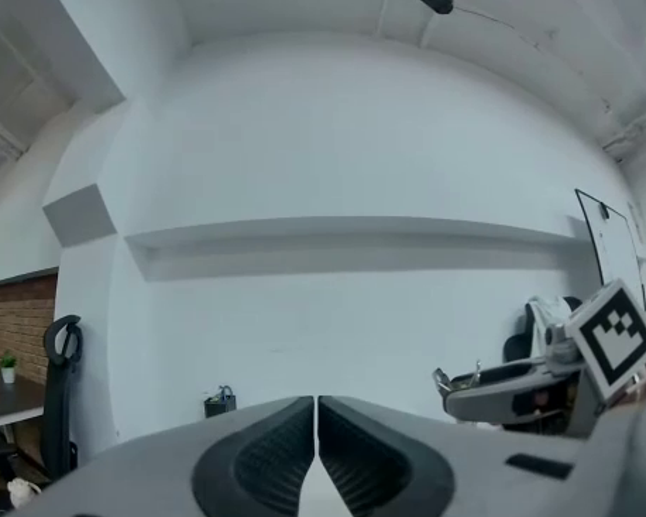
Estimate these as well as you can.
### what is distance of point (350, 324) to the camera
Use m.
About 0.753 m.

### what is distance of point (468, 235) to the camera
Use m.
About 0.886 m.

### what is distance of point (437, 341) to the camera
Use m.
About 0.755 m.

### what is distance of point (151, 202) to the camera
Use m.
About 0.666 m.

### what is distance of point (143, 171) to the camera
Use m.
About 0.705 m.

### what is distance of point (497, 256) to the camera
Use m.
About 0.892 m.

